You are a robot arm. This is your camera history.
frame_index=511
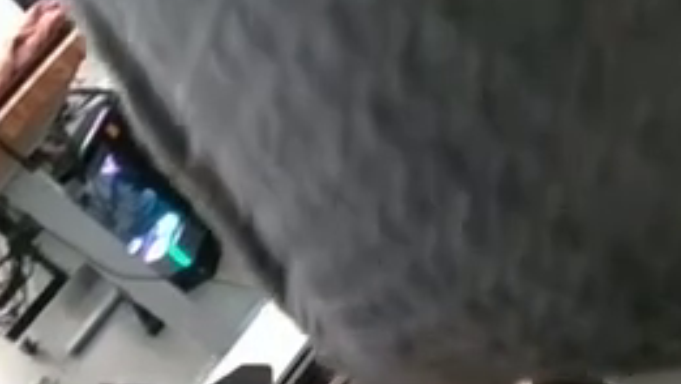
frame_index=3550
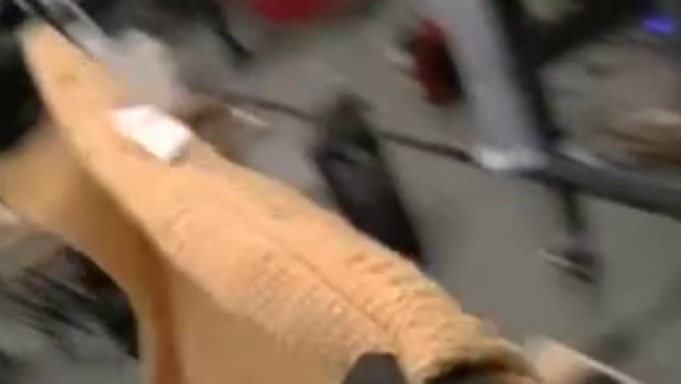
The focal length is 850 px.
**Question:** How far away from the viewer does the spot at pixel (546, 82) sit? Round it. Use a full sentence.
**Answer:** Judging by eye, the spot at pixel (546, 82) is 221 centimeters from the camera.

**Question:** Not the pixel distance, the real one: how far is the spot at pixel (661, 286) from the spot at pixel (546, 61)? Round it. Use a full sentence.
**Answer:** The straight-line distance between the spot at pixel (661, 286) and the spot at pixel (546, 61) is 67 centimeters.

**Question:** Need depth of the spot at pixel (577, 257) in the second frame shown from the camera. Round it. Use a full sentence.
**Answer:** The picture puts the spot at pixel (577, 257) in the second frame shown at a depth of 240 centimeters.

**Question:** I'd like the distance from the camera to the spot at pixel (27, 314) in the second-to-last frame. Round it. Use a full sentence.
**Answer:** The picture puts the spot at pixel (27, 314) in the second-to-last frame at a depth of 293 centimeters.

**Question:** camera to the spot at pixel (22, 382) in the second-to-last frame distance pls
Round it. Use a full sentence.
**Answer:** From the lens, the spot at pixel (22, 382) in the second-to-last frame is about 273 centimeters away.

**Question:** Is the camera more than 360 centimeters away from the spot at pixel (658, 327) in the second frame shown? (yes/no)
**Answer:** No.

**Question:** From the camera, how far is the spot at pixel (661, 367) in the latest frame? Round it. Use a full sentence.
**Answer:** The camera sees the spot at pixel (661, 367) in the latest frame at a depth of 200 centimeters.

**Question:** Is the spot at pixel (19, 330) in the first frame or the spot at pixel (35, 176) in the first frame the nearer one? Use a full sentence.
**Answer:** Out of the spot at pixel (19, 330) in the first frame and the spot at pixel (35, 176) in the first frame, closest to the camera is the spot at pixel (35, 176) in the first frame.

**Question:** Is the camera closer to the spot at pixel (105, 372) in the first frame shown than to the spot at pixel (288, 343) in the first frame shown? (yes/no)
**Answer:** No.

